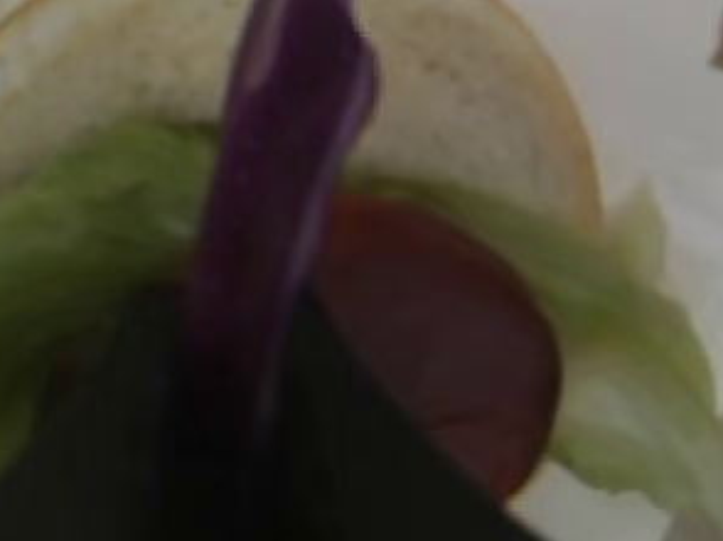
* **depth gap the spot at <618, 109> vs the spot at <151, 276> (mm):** 41
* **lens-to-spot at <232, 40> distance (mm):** 138
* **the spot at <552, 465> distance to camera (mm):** 187
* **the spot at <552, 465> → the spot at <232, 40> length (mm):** 84
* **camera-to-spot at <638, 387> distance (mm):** 159
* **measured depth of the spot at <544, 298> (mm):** 151
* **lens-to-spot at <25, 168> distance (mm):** 137
